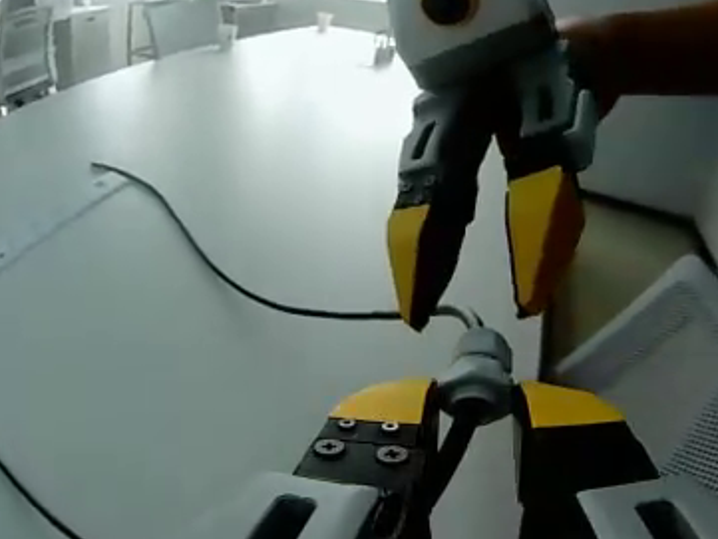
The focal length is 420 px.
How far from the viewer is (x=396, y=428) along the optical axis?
0.092 m

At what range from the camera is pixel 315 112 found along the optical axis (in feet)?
2.771

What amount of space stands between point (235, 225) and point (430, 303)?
39.5cm

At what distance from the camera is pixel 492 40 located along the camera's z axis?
0.169m

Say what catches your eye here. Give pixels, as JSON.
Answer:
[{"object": "cable gland", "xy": [474, 362]}]

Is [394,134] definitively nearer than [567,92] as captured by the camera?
No

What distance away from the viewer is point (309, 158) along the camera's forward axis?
0.662 m

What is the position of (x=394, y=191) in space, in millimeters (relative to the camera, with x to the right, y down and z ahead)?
(51, -111, 598)

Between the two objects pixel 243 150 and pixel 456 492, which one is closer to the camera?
pixel 456 492

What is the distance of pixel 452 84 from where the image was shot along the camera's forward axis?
0.197 m

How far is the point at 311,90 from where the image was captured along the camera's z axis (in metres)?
0.966

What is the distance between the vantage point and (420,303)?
15.1 cm

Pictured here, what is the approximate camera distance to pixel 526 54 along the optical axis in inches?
6.68

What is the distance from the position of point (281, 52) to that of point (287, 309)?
47.85 inches

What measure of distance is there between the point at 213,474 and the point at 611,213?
8.382 feet

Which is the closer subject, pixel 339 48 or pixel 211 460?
pixel 211 460

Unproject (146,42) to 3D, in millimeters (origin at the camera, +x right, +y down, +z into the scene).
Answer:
(-1953, -1733, 2888)

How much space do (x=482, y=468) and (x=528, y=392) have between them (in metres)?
0.221
